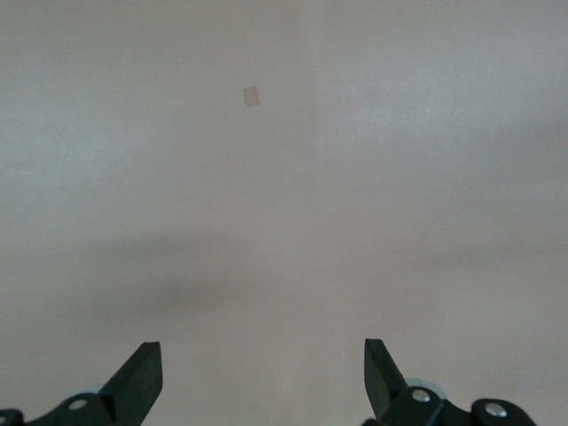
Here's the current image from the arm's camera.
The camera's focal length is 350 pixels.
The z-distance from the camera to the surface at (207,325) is 611 mm.
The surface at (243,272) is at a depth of 597 mm.
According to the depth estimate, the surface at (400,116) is 559 mm from the camera.
